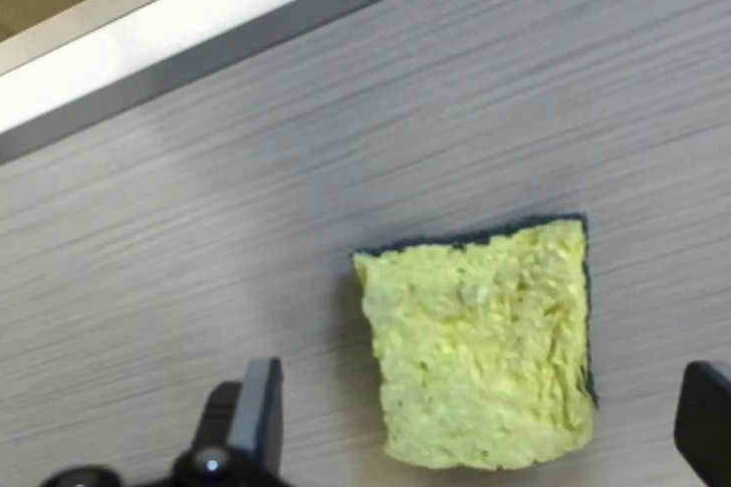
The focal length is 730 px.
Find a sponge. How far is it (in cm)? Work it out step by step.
Pixel: (473, 301)
Endpoints: (380, 368), (587, 333)
Size in the image = √((587 − 380)² + (368 − 333)²) = 210 px
Physical size ≈ 4.8 cm
Distance = focal length × physical size / size in the image = 730 × 4.8 / 210 = 16.7 cm
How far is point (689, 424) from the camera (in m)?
0.16
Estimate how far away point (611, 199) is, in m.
0.17
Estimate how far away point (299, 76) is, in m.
0.16
